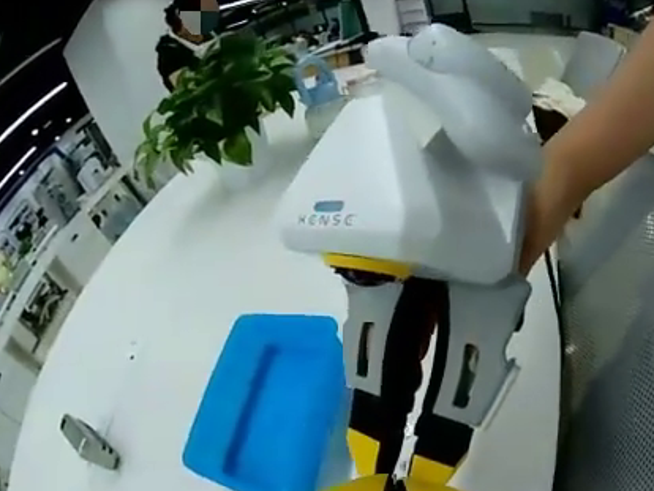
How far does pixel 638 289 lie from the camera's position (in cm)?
17.6

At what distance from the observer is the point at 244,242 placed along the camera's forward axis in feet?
1.826

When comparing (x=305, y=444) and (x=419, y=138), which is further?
(x=305, y=444)

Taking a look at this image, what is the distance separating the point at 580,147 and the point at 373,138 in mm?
124

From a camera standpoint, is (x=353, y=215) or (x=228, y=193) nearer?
(x=353, y=215)

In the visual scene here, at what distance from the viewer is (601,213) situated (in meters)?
0.255

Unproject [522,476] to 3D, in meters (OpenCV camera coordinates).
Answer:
(0.138, 0.166, 0.169)

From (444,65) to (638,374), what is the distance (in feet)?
0.794

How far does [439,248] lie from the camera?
7.9 cm

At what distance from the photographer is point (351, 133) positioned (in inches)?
3.56

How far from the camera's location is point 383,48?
8.6 cm

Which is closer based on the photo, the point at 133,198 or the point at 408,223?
the point at 408,223

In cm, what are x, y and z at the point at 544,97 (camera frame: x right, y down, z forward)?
(60.7, -49.1, 78.5)

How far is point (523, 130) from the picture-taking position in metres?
0.070

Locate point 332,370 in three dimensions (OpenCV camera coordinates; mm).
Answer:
(3, 107, 274)

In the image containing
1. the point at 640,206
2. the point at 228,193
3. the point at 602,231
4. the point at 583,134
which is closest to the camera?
the point at 583,134

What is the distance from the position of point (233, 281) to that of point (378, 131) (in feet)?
1.434

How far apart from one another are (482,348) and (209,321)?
0.409 metres

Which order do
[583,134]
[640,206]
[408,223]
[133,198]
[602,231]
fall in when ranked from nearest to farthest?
[408,223] < [583,134] < [640,206] < [602,231] < [133,198]

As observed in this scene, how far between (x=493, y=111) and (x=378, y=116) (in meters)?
0.032

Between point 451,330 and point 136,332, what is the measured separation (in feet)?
1.874

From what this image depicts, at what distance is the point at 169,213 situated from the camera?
33.91 inches

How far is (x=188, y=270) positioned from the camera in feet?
1.886
